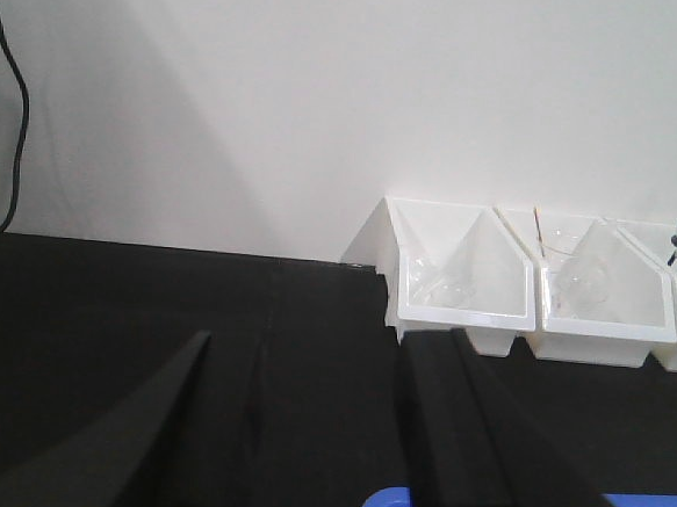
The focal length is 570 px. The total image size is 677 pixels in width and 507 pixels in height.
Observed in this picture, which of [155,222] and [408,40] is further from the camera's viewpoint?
[155,222]

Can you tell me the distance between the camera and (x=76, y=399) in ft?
1.77

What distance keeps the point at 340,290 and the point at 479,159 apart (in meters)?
0.27

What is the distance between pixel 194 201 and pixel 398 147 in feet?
0.96

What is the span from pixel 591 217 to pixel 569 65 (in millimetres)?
220

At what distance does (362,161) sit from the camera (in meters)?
0.79

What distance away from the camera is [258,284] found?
76.5cm

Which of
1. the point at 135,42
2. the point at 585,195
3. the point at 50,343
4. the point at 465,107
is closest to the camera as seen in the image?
the point at 50,343

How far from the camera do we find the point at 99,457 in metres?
0.07

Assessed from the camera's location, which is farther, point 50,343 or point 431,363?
point 50,343

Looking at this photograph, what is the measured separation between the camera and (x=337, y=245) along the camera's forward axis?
2.765 feet

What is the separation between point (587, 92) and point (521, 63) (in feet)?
0.33

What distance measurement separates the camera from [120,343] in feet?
2.03

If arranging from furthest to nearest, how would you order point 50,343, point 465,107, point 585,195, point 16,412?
point 585,195 → point 465,107 → point 50,343 → point 16,412

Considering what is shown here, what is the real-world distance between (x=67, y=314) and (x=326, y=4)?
1.567 ft

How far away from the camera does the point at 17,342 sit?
1.972ft

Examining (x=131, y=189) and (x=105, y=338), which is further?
(x=131, y=189)

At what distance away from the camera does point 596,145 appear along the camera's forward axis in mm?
794

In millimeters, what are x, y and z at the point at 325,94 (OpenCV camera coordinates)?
(-17, -209, 742)

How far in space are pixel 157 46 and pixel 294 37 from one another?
17.1 cm

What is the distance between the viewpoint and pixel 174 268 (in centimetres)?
77.6

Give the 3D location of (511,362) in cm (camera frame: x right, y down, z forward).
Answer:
(19.7, 12.4, 66.8)

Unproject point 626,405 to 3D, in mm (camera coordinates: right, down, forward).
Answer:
(302, 159, 619)
